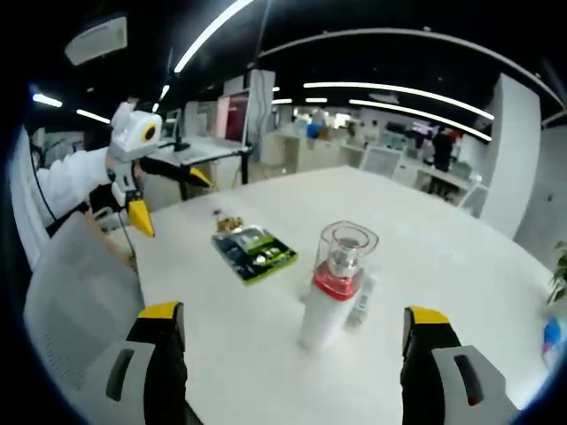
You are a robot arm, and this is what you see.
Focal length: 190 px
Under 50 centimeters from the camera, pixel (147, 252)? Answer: Yes.
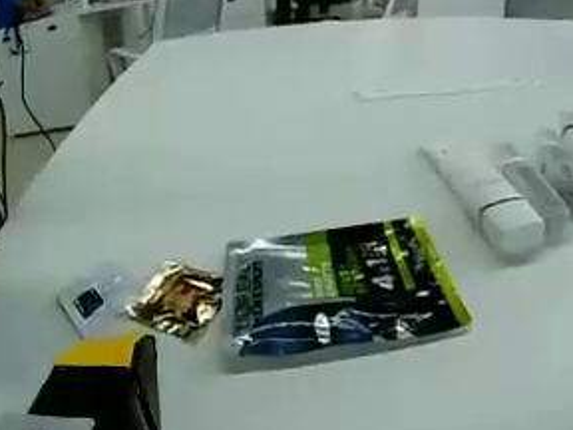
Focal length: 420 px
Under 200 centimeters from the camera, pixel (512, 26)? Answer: Yes.
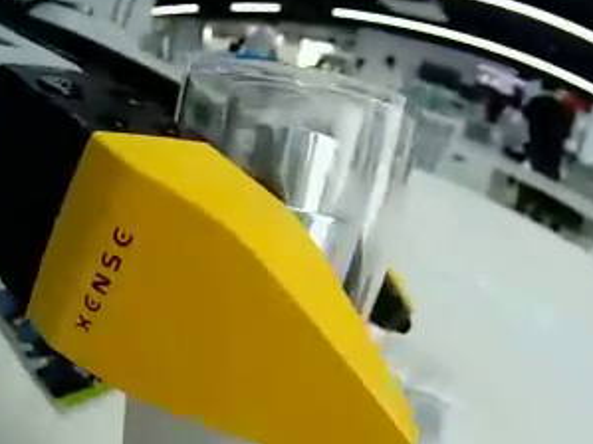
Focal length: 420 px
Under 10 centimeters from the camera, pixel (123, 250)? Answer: Yes.
